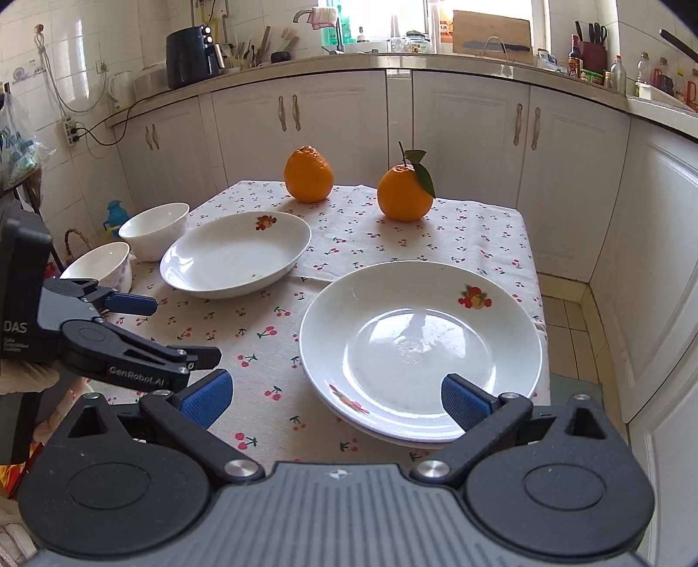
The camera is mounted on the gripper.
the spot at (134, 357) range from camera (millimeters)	167
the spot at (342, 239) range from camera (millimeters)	419
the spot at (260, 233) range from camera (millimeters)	425
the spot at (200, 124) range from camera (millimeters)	1215
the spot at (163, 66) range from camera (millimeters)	1186
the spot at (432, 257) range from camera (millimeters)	377
